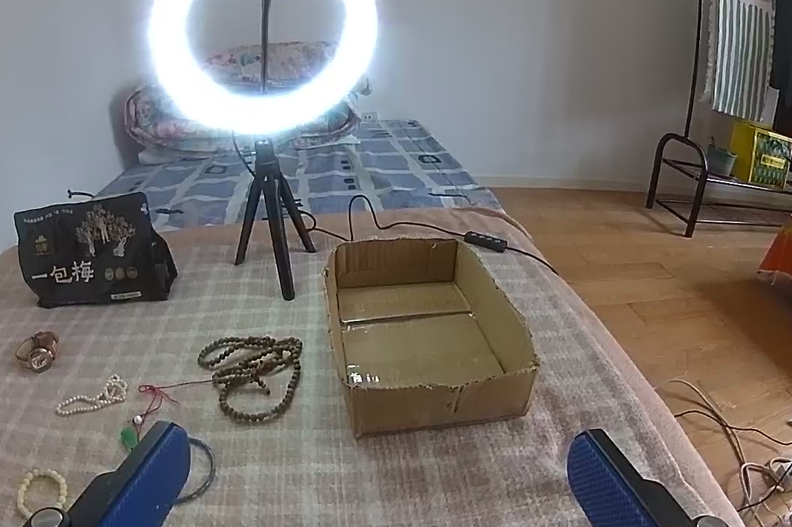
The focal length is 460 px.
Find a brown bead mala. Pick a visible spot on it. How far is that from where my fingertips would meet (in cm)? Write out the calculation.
Where the fingertips would meet: pixel (378, 418), depth ~ 12.9 cm
Brown bead mala: pixel (269, 354), depth ~ 47.9 cm
Ahead = object depth - fingertip depth = 47.9 - 12.9 = 35.0 cm
Right of the fingertips ~ -11.3 cm
Down from the fingertips ~ 3.0 cm
Distance = sqrt(ahead**2 + right**2 + down**2) = sqrt(35.0**2 + (-11.3)**2 + 3.0**2) = 36.9 cm
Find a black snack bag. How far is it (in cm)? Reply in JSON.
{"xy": [96, 250], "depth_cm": 54.1}
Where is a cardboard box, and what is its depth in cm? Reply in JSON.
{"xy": [430, 345], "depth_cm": 48.2}
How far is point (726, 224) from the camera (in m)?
1.693
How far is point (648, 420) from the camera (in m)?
0.372
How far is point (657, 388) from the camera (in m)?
0.867
